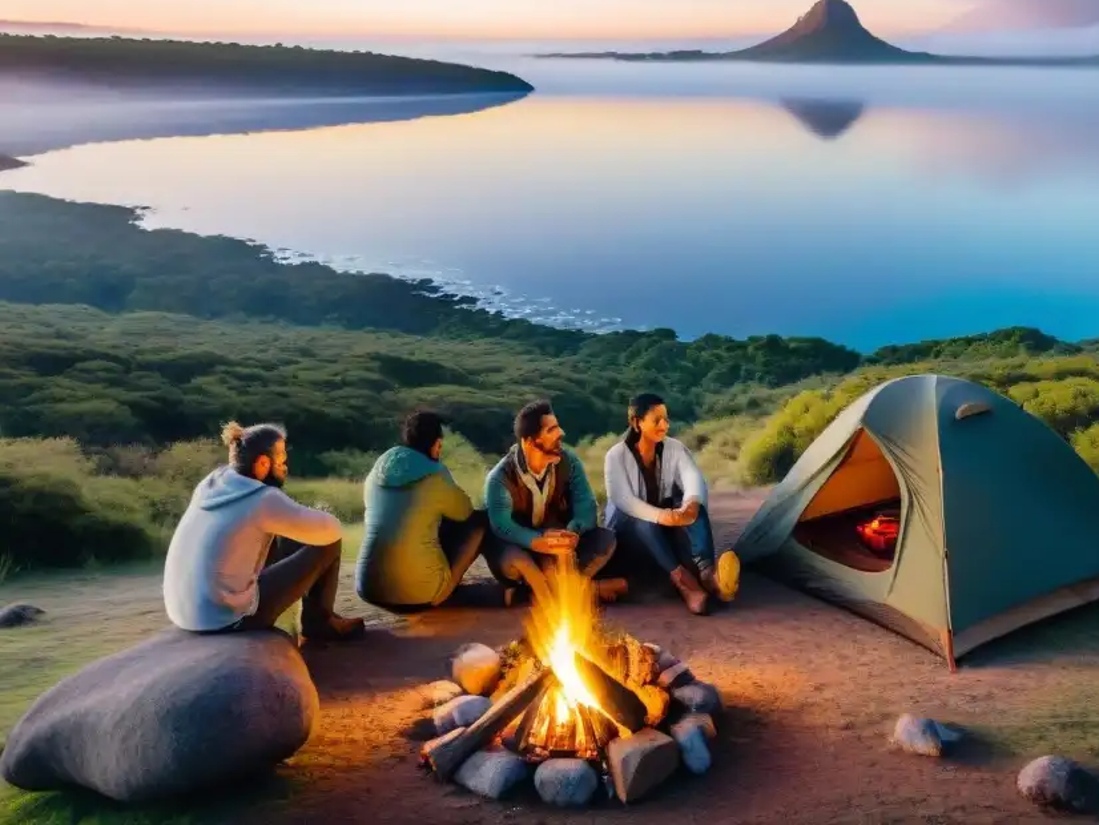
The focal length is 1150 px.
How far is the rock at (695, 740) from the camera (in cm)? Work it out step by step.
Edge pixels: (693, 713), (693, 774)
Physical size ≈ 30.1 cm
Size in the image = 774 − 713 = 61 px
Depth = focal length × physical size / size in the image = 1150 × 30.1 / 61 = 567.5 cm
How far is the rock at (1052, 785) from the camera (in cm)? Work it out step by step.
Edge pixels: (1015, 782), (1088, 782)
Physical size ≈ 33.9 cm
Size in the image = 1088 − 1015 = 73 px
Depth = focal length × physical size / size in the image = 1150 × 33.9 / 73 = 534.0 cm
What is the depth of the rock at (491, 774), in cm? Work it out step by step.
Edge pixels: (454, 775), (528, 775)
Physical size ≈ 34.9 cm
Size in the image = 528 − 454 = 74 px
Depth = focal length × physical size / size in the image = 1150 × 34.9 / 74 = 542.4 cm
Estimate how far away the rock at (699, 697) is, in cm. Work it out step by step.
Edge pixels: (671, 692), (721, 700)
Physical size ≈ 26.8 cm
Size in the image = √((721 − 671)² + (700 − 692)²) = 51 px
Depth = focal length × physical size / size in the image = 1150 × 26.8 / 51 = 604.3 cm
